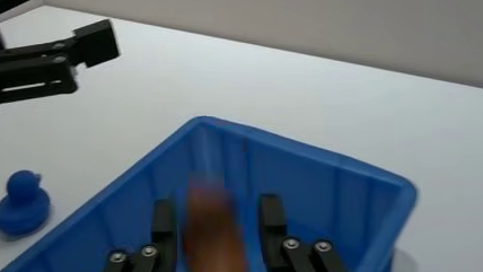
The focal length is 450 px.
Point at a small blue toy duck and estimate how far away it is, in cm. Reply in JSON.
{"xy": [20, 204], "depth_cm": 38.4}
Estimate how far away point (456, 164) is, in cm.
38.9
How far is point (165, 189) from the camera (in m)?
0.348
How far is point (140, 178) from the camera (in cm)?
32.4
